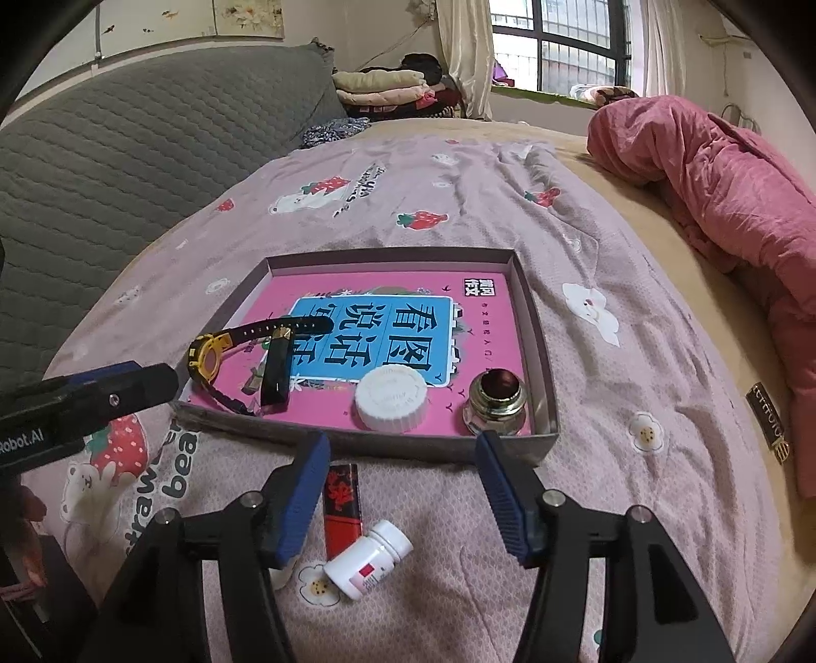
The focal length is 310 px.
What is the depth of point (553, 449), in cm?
19.1
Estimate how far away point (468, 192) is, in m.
0.464
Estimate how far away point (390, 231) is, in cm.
40.4
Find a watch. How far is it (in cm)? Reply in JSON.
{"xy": [205, 353], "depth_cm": 23.3}
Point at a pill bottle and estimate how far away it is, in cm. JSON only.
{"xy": [358, 569], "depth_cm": 13.0}
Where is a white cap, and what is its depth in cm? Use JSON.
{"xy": [392, 394], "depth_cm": 20.6}
